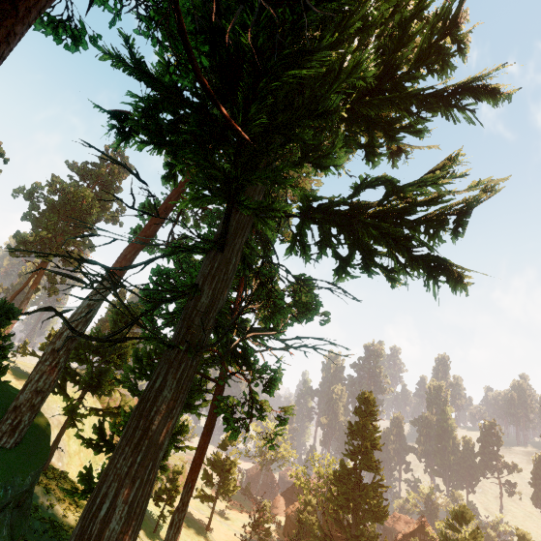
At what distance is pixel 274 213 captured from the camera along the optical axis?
10.9 metres

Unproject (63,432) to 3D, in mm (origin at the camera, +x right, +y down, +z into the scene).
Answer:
(-18921, 14712, 27434)

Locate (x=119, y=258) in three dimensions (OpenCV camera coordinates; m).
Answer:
(-11.94, -0.93, 23.98)

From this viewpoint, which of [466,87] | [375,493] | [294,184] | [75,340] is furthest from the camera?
[375,493]

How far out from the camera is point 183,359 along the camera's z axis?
10.3 m

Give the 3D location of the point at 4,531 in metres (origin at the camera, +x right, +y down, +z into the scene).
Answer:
(-13.08, 12.82, 14.63)

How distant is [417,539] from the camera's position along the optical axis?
5129 cm

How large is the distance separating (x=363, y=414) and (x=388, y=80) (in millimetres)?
39859

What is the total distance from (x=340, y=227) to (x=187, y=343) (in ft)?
29.5

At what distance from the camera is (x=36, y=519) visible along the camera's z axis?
19.7 metres

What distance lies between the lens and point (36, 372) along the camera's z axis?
1865 centimetres

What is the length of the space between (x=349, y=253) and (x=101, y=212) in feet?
186

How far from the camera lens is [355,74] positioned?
8498mm

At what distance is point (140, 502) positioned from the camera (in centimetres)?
843

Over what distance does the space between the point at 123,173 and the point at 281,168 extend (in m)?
58.2

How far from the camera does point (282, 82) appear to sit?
850 cm

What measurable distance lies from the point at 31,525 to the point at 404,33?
33.4 m

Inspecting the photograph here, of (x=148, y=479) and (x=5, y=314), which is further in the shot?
(x=5, y=314)

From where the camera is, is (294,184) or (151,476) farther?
(294,184)

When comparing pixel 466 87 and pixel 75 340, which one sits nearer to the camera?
pixel 466 87

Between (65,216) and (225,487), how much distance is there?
50520 mm

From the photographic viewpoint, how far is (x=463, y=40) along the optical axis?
14051mm

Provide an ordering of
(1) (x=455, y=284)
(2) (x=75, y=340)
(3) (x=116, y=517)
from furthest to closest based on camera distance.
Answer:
(2) (x=75, y=340)
(1) (x=455, y=284)
(3) (x=116, y=517)
